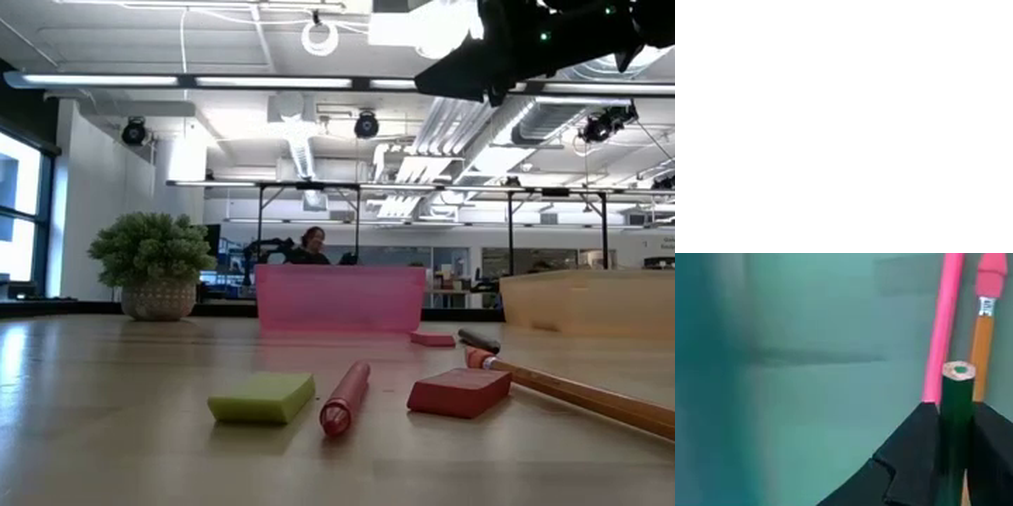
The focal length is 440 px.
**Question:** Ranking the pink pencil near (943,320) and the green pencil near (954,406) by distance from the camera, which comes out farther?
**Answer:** The pink pencil.

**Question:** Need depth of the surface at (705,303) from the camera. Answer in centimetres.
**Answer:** 21.0cm.

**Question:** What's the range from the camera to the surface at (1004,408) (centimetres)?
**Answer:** 17.8cm.

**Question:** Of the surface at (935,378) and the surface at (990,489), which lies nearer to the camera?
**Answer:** The surface at (990,489).

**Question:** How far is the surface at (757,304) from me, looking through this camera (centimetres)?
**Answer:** 22.1cm.

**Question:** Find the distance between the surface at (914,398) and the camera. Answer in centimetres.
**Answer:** 19.5cm.

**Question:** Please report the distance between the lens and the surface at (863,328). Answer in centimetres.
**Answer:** 19.9cm.

